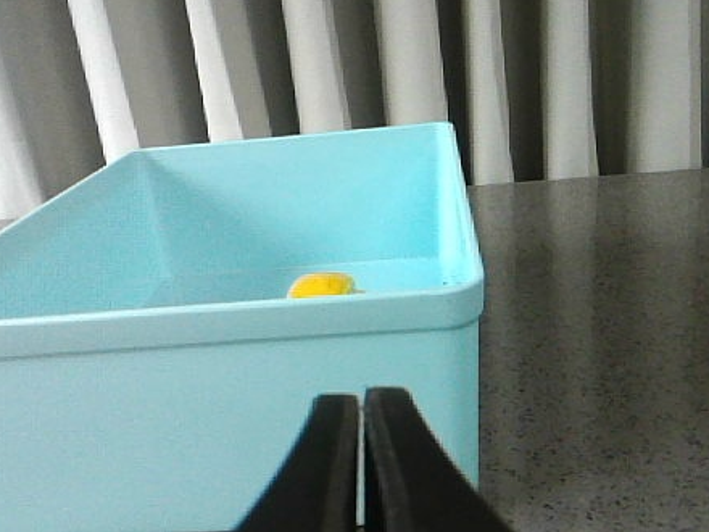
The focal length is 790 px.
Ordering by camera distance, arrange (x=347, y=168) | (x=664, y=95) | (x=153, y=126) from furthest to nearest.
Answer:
(x=153, y=126) → (x=664, y=95) → (x=347, y=168)

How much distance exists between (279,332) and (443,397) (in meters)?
0.064

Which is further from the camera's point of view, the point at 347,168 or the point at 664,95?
the point at 664,95

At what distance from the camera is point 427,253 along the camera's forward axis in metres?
0.591

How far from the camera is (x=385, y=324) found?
10.88 inches

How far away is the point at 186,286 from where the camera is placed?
586 mm

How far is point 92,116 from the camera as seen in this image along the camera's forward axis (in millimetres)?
868

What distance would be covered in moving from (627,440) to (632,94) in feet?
1.582

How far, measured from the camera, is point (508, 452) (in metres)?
0.362

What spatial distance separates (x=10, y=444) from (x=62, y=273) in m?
0.161

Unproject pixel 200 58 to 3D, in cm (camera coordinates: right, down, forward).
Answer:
(-15.3, -20.7, 78.9)

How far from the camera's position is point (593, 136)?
0.767 m

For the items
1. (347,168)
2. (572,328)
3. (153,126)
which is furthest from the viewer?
(153,126)

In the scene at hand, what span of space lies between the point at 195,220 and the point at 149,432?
0.309 meters

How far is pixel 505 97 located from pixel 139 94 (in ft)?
1.215

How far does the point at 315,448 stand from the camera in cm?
9.5

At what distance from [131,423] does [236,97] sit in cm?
53.7

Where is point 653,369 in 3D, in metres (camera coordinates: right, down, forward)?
(0.157, 0.054, 0.413)

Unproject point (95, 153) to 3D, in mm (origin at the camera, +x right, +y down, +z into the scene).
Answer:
(-287, -125, 887)

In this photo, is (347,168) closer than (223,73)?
Yes

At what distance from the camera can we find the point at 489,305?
0.517 meters

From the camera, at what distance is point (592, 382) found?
1.343 feet
